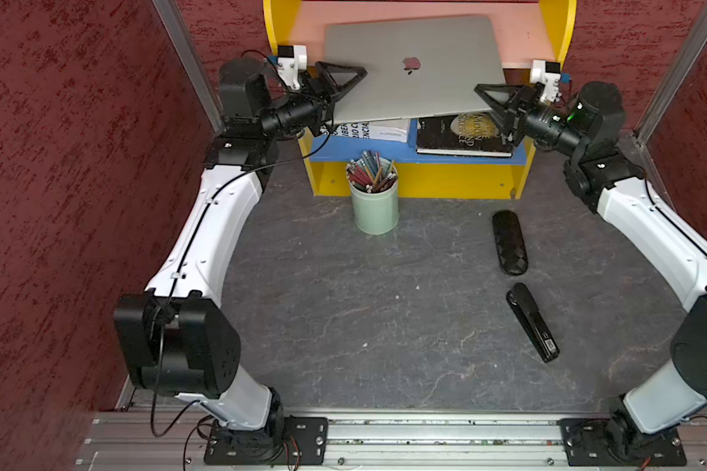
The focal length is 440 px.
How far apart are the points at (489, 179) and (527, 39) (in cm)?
38.8
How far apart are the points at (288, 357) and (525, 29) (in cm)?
78.0
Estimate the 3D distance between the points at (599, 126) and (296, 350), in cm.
68.6
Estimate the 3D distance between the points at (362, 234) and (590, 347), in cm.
53.2
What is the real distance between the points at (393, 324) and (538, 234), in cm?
39.6
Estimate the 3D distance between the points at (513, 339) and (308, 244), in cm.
48.7
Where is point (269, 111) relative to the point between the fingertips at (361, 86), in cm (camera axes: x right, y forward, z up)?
-12.1, -9.3, -5.4
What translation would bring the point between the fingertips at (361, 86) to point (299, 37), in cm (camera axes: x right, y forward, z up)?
-12.8, 9.7, 11.1
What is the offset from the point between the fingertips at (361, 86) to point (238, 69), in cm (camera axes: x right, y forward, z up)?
-14.5, -14.6, -0.5
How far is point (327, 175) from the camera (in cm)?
111.3
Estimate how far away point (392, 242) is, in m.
1.008
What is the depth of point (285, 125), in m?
0.649
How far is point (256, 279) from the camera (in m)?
0.952
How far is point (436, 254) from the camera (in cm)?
99.0
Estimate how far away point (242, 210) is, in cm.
54.4
